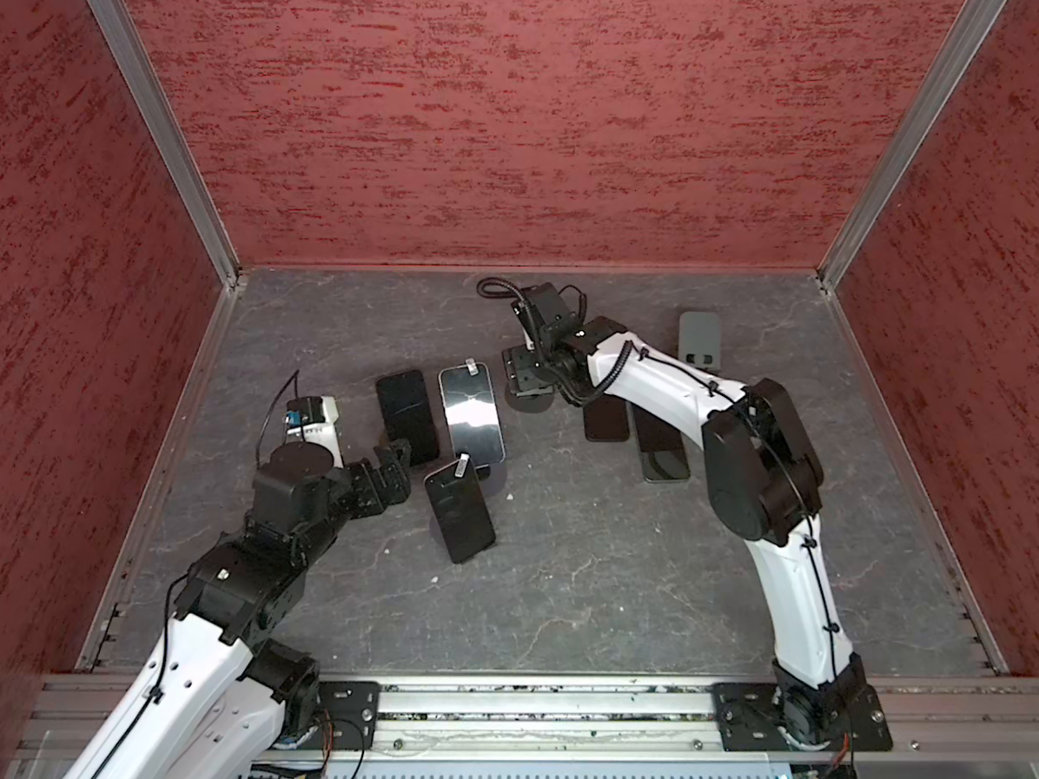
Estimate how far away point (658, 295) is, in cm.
120.1
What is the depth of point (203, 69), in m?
0.95
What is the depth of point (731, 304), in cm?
118.9
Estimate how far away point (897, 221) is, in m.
1.07
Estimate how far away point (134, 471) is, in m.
0.96
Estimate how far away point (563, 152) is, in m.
1.05
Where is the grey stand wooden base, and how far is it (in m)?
(699, 331), 1.038 m
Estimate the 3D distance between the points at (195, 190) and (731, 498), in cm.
98.6
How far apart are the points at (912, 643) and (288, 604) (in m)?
0.78
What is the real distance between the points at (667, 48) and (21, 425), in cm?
97.1
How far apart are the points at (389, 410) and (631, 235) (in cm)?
58.1
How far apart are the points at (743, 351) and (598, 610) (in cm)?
53.0
